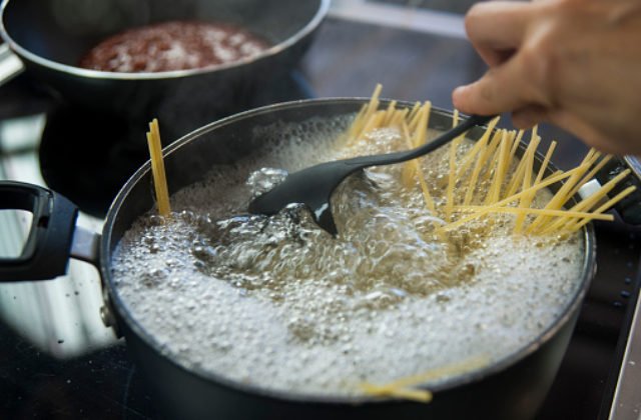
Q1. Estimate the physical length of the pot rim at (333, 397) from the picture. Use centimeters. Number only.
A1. 22.5

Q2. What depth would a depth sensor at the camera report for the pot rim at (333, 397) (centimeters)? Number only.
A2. 40.7

